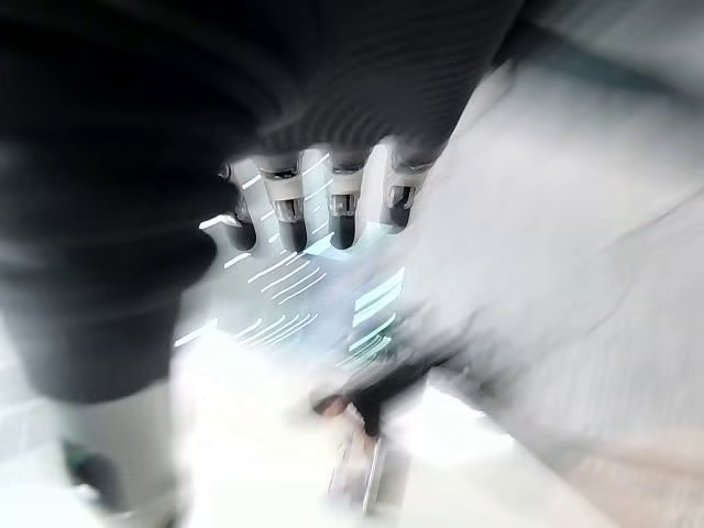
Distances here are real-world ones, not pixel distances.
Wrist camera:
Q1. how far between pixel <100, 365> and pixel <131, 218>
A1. Somewhere around 26mm.

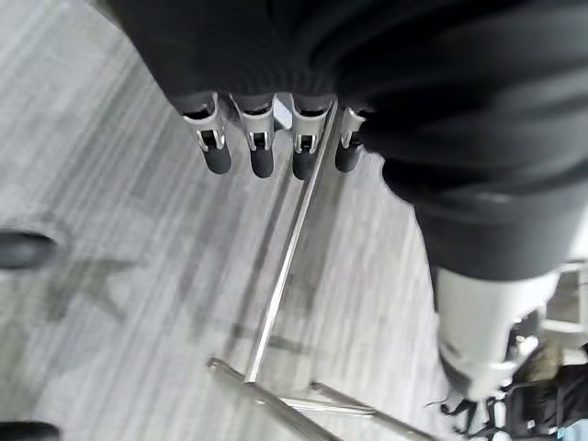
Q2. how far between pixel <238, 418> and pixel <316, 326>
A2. Somewhere around 366mm.

